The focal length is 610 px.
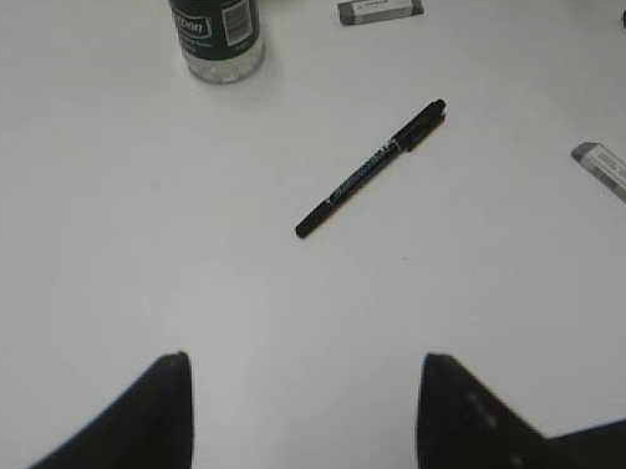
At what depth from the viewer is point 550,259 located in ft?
1.211

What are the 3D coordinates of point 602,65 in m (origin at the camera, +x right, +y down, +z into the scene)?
(0.202, -0.118, 0.440)

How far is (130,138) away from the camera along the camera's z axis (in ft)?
1.355

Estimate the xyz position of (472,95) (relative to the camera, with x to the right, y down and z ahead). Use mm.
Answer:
(110, -96, 429)

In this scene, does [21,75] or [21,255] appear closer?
[21,255]

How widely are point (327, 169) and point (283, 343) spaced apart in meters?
0.121

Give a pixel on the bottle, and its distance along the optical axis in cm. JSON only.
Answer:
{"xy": [214, 20], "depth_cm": 38.3}

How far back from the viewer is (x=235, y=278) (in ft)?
1.194

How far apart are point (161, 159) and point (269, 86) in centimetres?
9.4

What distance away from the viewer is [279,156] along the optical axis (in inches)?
15.97

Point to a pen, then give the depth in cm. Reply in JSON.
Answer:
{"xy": [370, 171], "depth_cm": 39.1}

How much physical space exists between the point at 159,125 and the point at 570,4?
1.038 feet

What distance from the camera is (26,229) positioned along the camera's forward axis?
0.380m

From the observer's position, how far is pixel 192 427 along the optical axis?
119 mm

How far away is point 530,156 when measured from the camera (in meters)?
0.404

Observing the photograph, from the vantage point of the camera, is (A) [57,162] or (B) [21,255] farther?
(A) [57,162]

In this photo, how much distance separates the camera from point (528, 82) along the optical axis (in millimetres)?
433

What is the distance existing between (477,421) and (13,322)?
0.327 metres

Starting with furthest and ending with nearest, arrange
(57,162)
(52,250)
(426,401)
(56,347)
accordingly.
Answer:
(57,162) > (52,250) > (56,347) > (426,401)
